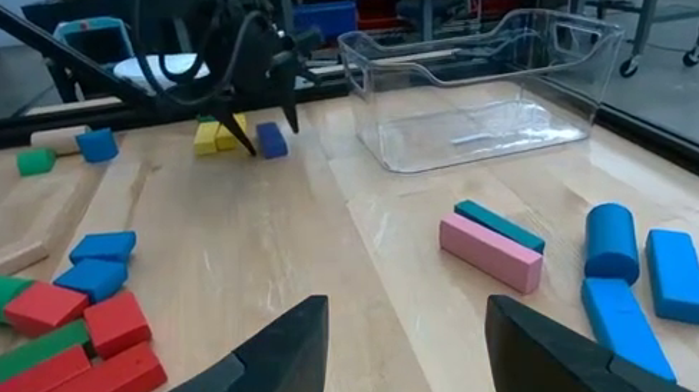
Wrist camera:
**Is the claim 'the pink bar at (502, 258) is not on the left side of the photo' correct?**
yes

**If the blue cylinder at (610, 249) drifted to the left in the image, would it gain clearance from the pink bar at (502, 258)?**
no

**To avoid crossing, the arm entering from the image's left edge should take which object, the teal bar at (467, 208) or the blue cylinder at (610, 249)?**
the teal bar

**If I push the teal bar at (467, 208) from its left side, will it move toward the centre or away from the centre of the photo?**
away from the centre

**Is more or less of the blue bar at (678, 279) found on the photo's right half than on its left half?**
more

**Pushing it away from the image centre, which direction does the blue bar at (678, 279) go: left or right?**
right

